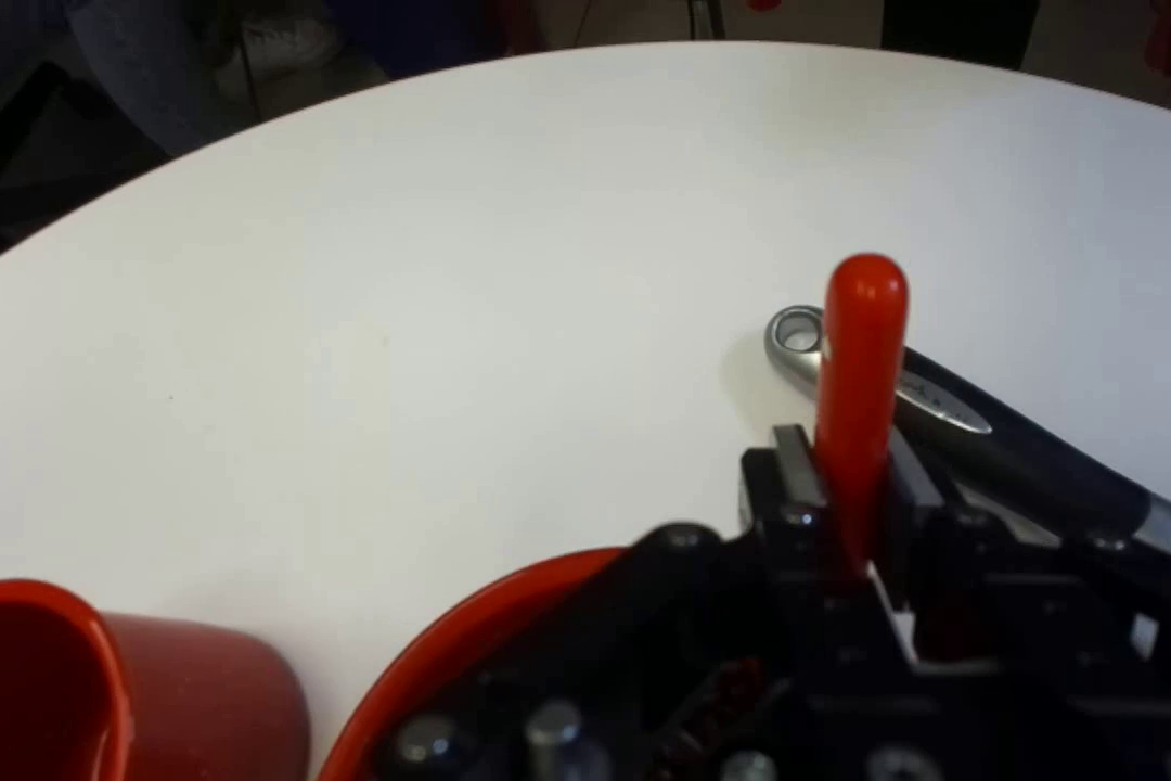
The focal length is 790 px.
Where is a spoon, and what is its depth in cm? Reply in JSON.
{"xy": [863, 346], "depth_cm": 13.8}
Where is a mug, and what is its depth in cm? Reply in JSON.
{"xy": [214, 685], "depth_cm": 22.2}
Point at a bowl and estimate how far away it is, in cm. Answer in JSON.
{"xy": [501, 614], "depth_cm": 18.2}
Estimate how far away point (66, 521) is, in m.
0.307
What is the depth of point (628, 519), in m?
0.265
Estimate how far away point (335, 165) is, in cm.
34.4
